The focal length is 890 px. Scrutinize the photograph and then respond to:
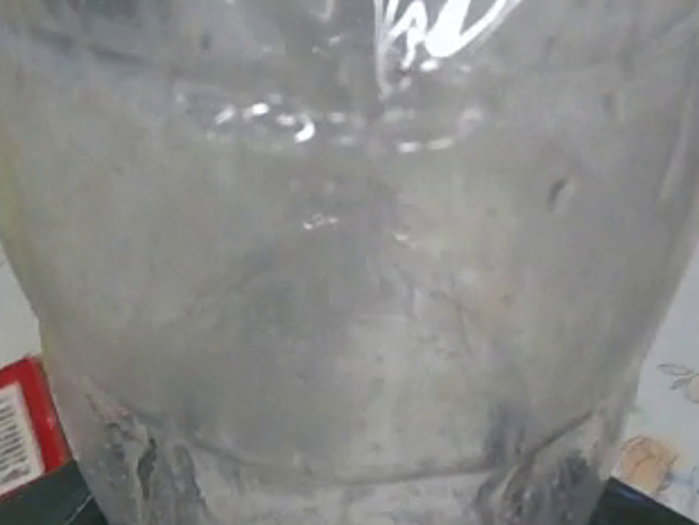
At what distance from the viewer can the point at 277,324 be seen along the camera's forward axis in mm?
76

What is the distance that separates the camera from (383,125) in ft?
0.25

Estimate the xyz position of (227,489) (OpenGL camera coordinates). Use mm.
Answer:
(-11, -20, -79)

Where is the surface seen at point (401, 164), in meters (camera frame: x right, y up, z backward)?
(0.004, 0.008, -0.076)

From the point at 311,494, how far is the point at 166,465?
15 millimetres

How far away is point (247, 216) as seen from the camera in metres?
0.08

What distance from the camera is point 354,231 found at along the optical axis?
0.07 m

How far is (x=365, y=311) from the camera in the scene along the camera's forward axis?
0.244 ft

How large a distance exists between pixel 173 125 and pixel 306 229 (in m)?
0.01

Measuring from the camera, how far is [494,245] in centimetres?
7.7

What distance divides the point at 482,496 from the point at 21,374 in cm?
27.7

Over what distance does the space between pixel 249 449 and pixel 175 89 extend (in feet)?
0.10

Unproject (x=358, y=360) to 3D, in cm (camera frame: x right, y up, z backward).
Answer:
(0.1, -0.8, -7.4)

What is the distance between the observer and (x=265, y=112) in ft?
0.25

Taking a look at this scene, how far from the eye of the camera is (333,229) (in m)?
0.08

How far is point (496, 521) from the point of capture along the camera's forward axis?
7.9cm
